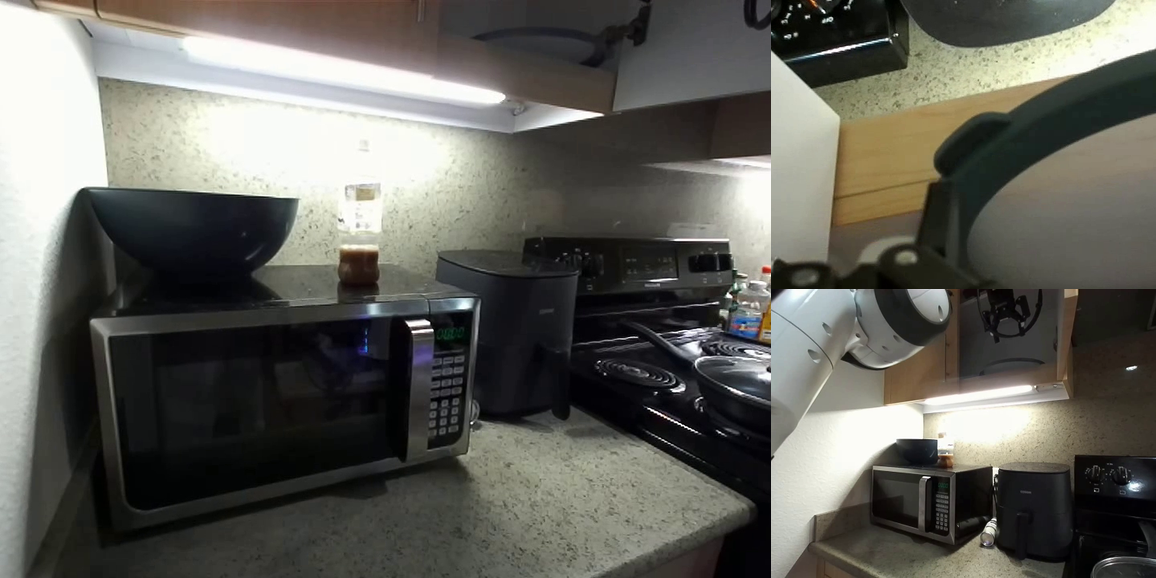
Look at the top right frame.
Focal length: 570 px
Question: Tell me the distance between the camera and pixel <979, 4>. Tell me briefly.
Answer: Pixel <979, 4> lies at roughly 62.2 cm from the camera.

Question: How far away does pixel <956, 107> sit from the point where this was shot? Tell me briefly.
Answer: The camera depth at pixel <956, 107> is 31.2 cm.

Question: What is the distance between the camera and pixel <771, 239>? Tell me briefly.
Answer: Pixel <771, 239> has a depth from the camera of 24.3 cm.

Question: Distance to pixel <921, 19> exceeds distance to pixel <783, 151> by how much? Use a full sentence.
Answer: Measured from the camera, pixel <921, 19> sits behind pixel <783, 151> by 36.7 cm.

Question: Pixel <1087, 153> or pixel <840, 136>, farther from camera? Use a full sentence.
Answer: Of pixel <1087, 153> and pixel <840, 136>, the one with the larger depth is pixel <840, 136>.

